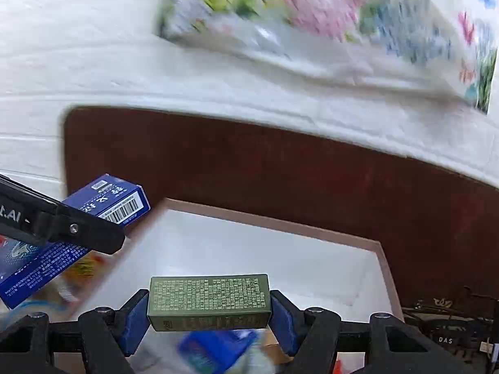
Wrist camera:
From this vantage point, how far off is the green box at (209, 302) (m)?
0.112m.

How long would the green box at (209, 302) be if I held it up to a ruler (m)?
0.046m.

Check whether the width of the green box at (209, 302) is under 0.01m. Return a boolean.
False

